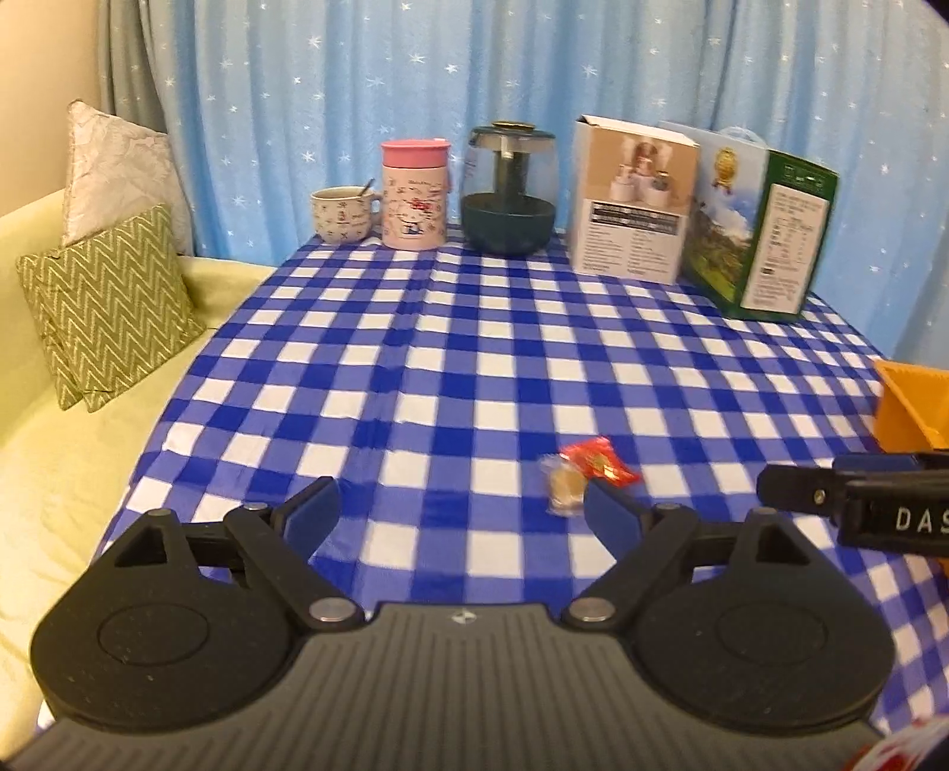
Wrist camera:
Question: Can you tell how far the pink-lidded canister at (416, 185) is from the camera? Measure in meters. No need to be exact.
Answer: 0.50 m.

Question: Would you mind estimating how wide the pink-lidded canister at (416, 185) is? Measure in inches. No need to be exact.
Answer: 3 in.

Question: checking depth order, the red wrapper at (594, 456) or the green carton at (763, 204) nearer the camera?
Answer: The red wrapper.

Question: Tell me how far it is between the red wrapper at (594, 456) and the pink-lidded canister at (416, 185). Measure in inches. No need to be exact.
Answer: 16 in.

